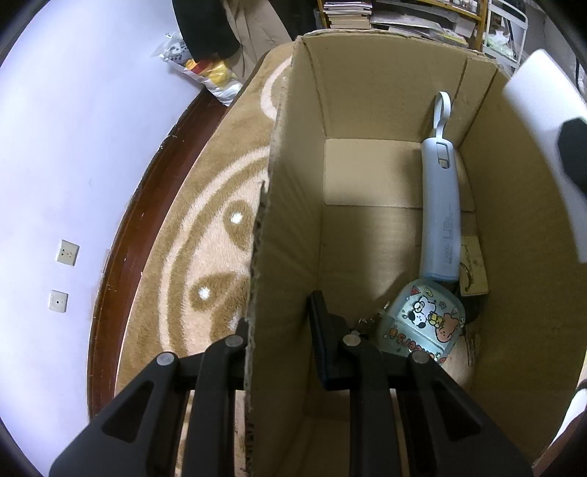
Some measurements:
Check which of the surface at [178, 99] and the surface at [367, 69] is farther from the camera.
The surface at [178, 99].

The surface at [334, 200] and the surface at [167, 71]: which of them is farther from the lens?
The surface at [167, 71].

How far does the camera sit from the surface at [369, 366]? Answer in cm.
6.3 centimeters.

which one closer to camera, the surface at [309, 120] or the surface at [189, 299]?
The surface at [309, 120].

What is the Euclidean distance between the surface at [369, 366] and the surface at [367, 69]? Answer in cm.
16.2 centimeters.

